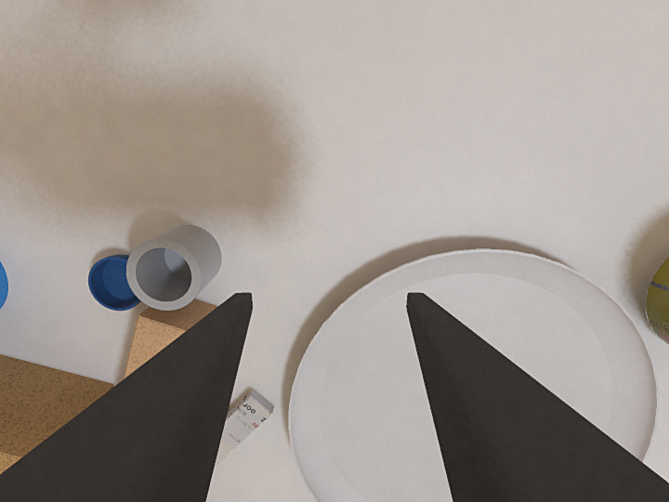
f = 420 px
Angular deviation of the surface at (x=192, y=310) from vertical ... 0 deg
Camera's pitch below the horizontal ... 76 deg
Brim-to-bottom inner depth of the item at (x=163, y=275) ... 1.4 in
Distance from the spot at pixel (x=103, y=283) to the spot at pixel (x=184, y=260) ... 2.1 in
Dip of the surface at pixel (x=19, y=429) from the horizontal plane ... 90 deg
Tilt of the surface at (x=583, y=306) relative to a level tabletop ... 23 deg
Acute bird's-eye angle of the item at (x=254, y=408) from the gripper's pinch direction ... 46 deg
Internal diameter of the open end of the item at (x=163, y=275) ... 1.2 in
